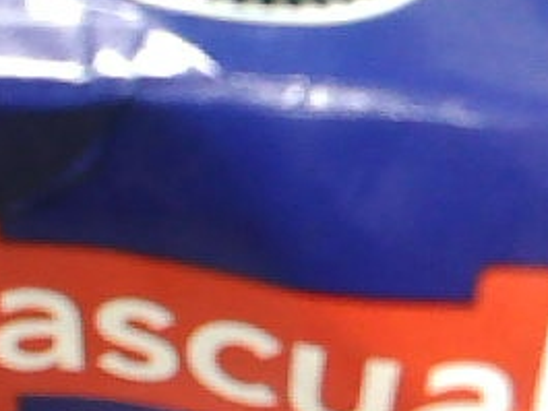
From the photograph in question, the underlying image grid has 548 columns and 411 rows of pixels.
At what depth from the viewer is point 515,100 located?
0.202 ft

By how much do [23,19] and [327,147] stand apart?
19 millimetres

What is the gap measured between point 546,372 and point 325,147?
0.022 metres

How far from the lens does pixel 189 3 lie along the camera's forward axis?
0.199 ft

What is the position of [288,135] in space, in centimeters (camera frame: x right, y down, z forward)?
(0.1, -0.4, 5.9)

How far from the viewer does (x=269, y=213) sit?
6.1 cm

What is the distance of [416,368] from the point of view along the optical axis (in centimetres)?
6.7

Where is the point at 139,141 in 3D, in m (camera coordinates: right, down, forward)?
(-0.008, -0.004, 0.059)

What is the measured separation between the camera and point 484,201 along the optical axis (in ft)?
0.204

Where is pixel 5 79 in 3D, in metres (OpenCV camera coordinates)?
(-0.015, -0.007, 0.057)

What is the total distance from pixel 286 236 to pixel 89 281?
0.013 m

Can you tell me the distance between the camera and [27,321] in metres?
0.067

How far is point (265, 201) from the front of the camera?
6.1 cm

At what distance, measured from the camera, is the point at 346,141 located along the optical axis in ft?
0.196

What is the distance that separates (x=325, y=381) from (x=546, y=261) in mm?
16

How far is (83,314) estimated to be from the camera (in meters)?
0.067

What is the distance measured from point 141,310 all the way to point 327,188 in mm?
15
